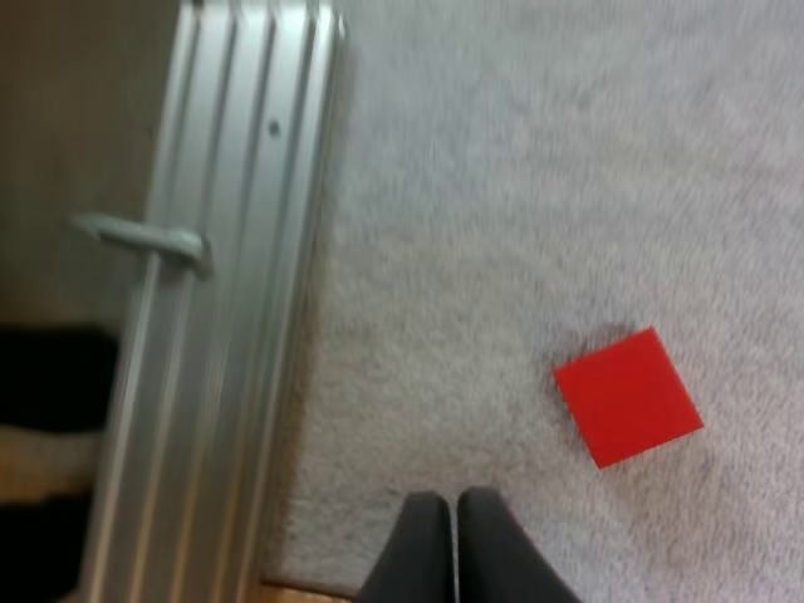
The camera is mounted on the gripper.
Q: how wide is the small red cube at (627, 396), more than 0.084m? Answer yes or no.
A: no
Q: Distance of the small red cube at (627, 396) from the lens, in m? Leave out the unit.
A: 0.273
